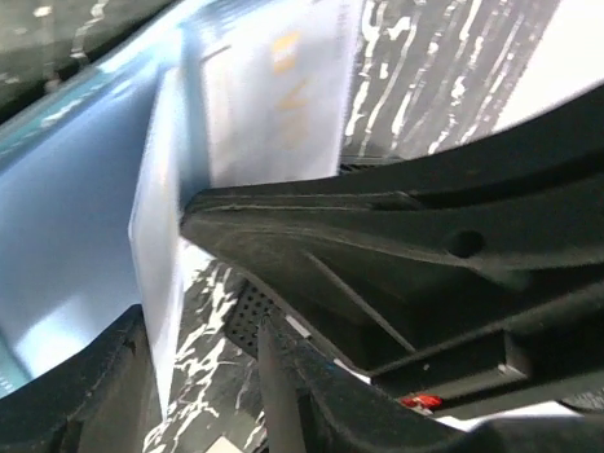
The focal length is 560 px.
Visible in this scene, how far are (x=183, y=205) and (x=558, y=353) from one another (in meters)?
0.112

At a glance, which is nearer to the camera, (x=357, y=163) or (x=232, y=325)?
(x=232, y=325)

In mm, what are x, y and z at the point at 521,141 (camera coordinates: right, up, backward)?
(56, 22, -155)

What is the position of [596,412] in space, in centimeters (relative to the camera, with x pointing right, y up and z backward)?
(9.1, -5.8, -18.7)

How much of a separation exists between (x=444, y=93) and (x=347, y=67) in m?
0.230

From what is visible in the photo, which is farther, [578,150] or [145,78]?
[578,150]

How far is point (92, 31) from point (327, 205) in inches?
3.09

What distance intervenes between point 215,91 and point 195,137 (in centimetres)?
1.5

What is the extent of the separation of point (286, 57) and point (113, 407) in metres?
0.106

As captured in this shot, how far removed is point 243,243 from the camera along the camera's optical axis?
0.170 meters

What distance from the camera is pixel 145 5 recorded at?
0.405 ft

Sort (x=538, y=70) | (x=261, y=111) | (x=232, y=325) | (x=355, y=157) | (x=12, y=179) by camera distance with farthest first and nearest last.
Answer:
1. (x=538, y=70)
2. (x=355, y=157)
3. (x=232, y=325)
4. (x=261, y=111)
5. (x=12, y=179)

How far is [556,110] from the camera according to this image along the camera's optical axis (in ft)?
0.510

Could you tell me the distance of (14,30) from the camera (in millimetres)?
98

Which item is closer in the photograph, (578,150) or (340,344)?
(578,150)

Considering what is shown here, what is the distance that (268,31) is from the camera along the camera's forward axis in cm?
14.5

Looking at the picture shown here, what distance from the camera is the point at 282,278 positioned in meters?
0.180

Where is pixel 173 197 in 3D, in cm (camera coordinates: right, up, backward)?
(-3.6, 0.8, -15.4)

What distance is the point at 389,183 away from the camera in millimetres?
162

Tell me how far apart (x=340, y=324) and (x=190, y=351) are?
0.315ft

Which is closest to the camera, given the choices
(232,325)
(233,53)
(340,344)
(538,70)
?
(233,53)

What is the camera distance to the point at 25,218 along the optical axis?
111 mm

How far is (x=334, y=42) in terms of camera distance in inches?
6.62
